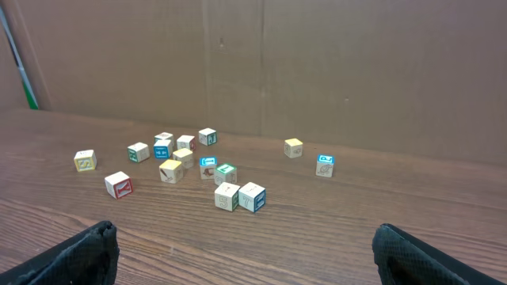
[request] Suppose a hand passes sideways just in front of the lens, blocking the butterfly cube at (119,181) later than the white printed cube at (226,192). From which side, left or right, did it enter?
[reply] right
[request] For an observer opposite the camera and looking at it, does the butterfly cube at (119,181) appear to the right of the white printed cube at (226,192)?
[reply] yes
